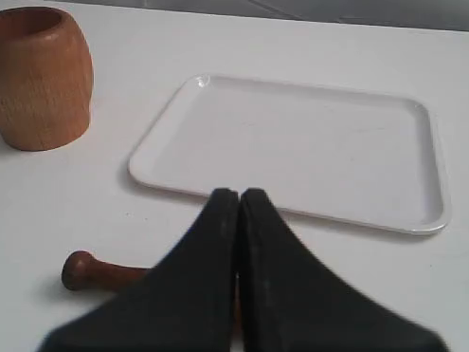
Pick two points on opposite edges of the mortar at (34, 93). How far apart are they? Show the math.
Real span ~ 13.5 cm
Edge pixels: (12, 8), (50, 149)
Apparent span = sqrt((50 - 12)**2 + (149 - 8)**2) = 146 px
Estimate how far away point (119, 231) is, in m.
0.355
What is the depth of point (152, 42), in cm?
64.5
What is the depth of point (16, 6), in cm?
76.2
